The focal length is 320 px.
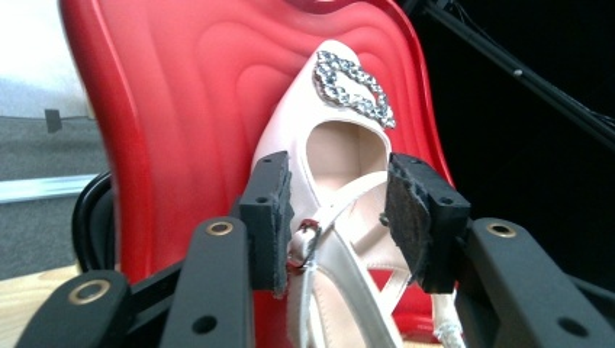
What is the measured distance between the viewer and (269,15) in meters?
0.204

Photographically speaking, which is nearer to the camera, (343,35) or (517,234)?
(517,234)

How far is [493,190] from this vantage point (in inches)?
45.71

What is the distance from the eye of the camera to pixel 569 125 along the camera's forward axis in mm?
977

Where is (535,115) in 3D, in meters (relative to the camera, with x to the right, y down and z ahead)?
(0.761, -0.196, 1.041)

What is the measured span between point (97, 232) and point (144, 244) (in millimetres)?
185

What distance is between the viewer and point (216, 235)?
72 mm

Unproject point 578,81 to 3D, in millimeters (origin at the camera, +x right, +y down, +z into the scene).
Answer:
(828, -282, 957)

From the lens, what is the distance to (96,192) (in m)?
0.282

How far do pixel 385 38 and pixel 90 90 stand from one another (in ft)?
0.774

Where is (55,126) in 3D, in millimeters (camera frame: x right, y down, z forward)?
(-1065, -199, 1318)

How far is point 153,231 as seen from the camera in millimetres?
138

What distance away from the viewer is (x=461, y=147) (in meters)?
1.235

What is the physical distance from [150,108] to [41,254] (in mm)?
1178

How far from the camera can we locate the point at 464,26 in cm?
117.2

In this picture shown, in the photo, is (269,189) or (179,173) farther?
(179,173)

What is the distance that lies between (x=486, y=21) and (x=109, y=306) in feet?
4.626

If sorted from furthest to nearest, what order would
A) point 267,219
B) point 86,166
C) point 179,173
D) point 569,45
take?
1. point 86,166
2. point 569,45
3. point 179,173
4. point 267,219

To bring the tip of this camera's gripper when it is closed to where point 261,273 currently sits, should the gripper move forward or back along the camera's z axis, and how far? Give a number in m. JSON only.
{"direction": "back", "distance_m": 0.029}

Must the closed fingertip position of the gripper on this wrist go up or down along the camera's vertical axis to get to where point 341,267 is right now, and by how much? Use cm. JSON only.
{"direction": "down", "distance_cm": 2.6}

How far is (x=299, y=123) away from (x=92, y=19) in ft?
0.329

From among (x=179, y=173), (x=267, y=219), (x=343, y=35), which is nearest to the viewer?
(x=267, y=219)

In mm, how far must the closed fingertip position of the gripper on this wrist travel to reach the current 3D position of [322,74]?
89

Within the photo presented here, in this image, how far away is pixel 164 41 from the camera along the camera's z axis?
6.16 inches

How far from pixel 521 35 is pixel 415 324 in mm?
1210

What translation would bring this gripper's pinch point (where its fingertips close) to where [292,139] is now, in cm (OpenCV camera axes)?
(-1.8, -1.9, 4.4)

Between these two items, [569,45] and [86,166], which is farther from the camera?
[86,166]
